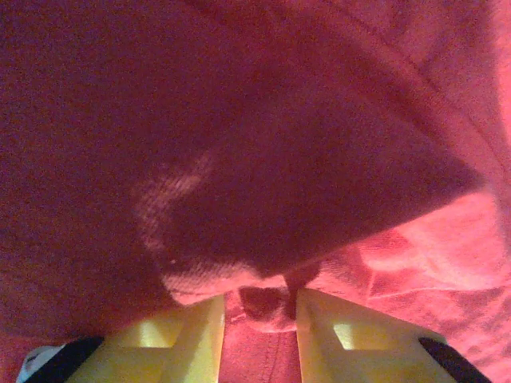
fingertips to the red t-shirt at (271, 307)	1.1cm
